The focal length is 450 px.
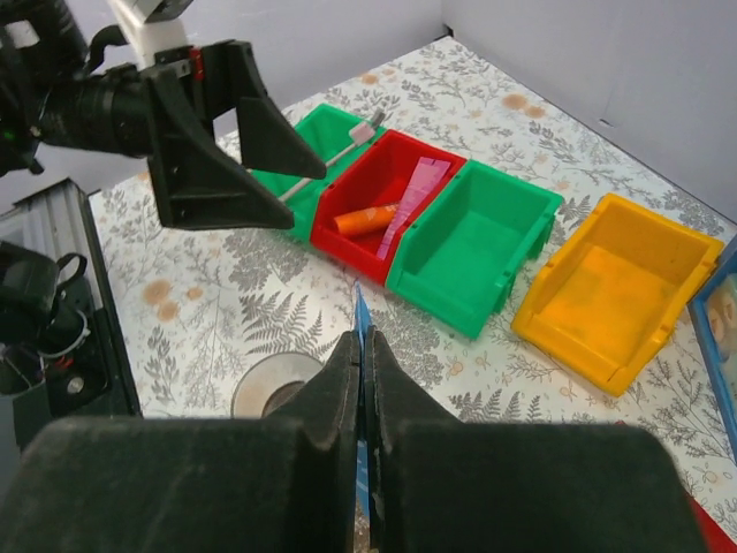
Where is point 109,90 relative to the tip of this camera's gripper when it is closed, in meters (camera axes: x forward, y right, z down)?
(0.154, -0.174, -0.148)

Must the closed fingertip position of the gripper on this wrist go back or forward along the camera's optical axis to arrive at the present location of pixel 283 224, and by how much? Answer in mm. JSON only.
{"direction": "forward", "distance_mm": 160}

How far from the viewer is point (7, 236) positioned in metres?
0.701

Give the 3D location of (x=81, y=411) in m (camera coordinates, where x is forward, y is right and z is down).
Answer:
(0.513, -0.330, 0.149)

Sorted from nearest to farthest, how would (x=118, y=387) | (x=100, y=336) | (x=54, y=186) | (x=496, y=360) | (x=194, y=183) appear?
(x=194, y=183) → (x=496, y=360) → (x=118, y=387) → (x=100, y=336) → (x=54, y=186)

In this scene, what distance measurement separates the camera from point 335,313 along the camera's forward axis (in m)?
0.540

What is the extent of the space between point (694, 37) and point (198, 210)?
56.8 centimetres

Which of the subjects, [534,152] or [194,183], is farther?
[534,152]

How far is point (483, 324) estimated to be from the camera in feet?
1.518

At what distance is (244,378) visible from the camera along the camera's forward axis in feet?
1.166

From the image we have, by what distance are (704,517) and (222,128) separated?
32.04 inches

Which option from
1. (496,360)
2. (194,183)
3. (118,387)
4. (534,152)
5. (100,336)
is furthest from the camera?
(534,152)

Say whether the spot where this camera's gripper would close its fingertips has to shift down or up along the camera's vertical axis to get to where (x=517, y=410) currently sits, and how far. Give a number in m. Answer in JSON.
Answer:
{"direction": "down", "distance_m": 0.109}

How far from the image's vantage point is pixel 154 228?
2.176ft

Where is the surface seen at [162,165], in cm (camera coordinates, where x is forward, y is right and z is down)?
(27.9, -12.8, -7.2)

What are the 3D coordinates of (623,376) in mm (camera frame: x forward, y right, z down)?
(409, 232, 86)

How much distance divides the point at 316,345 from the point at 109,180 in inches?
21.12

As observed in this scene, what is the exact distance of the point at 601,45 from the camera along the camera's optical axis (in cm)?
60.8

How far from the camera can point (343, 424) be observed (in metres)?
0.074

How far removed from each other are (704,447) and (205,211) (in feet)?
1.549

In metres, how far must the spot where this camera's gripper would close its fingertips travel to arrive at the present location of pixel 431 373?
0.349

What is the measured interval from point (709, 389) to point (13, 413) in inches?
29.75

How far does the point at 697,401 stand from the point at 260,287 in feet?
1.604

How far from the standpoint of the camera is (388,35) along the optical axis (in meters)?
0.855

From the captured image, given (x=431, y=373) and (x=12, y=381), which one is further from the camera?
(x=12, y=381)

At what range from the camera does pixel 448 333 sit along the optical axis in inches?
19.95
